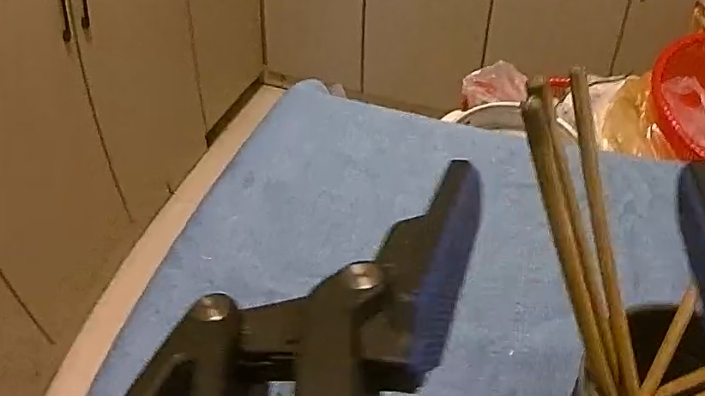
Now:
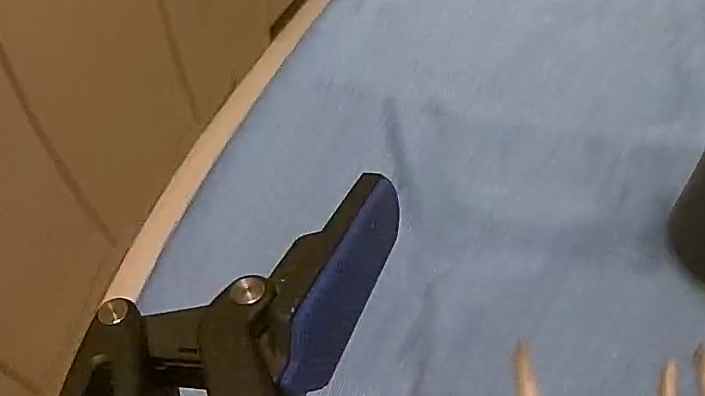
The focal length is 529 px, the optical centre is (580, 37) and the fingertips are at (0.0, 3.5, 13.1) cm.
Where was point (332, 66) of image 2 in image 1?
[217, 253]
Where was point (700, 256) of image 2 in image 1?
out of view
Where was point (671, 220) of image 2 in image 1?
out of view
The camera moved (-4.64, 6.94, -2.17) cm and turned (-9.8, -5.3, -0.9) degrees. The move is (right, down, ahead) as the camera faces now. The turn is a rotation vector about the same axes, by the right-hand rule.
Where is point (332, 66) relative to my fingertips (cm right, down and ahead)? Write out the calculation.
Same point in image 1: (217, 253)
Lens distortion: too large to triangulate
Estimated depth ~ 33.3 cm
Right of the camera ~ -17.0 cm
Down from the camera ~ 2.0 cm
From the fingertips = (right, down, depth) - fingertips = (-17.0, 2.0, 33.3) - (0.0, 3.5, 13.1) = (-17.0, -1.5, 20.2) cm
Between the fingers? no
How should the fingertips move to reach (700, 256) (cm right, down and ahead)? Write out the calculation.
Same point in image 1: out of view, so can't triangulate
Estimated depth ~ 25.4 cm
Right of the camera ~ 6.2 cm
Down from the camera ~ 11.4 cm
From the fingertips = (right, down, depth) - fingertips = (6.2, 11.4, 25.4) - (0.0, 3.5, 13.1) = (6.2, 7.9, 12.3) cm
Between the fingers? no
